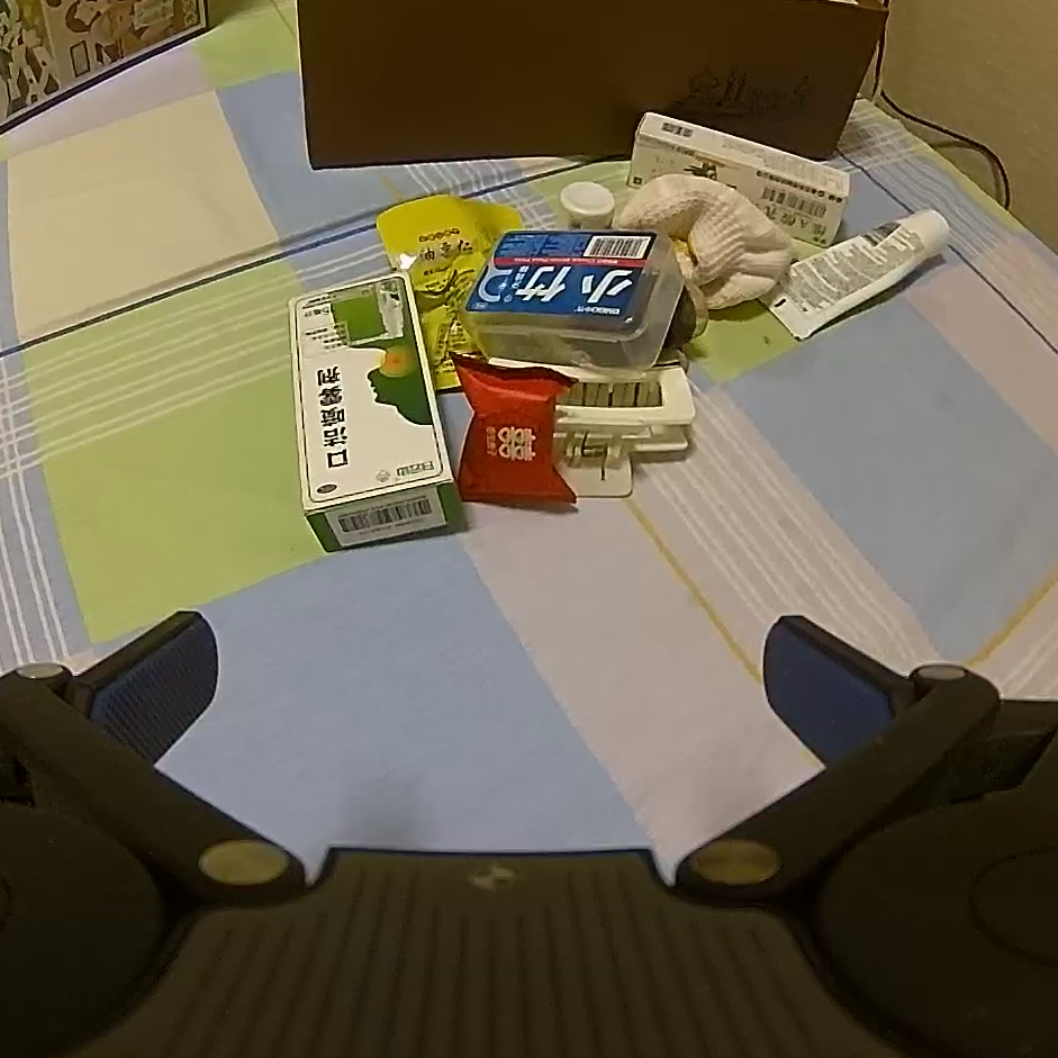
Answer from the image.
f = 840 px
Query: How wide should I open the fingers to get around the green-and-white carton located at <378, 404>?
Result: ~55 mm
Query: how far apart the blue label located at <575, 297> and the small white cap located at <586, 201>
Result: ~83 mm
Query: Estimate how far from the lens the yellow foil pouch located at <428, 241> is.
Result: ~392 mm
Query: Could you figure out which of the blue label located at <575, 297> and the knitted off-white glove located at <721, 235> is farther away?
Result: the knitted off-white glove
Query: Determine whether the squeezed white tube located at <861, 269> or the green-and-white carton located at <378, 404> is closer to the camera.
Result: the green-and-white carton
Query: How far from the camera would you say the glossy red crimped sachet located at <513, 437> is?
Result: ~309 mm
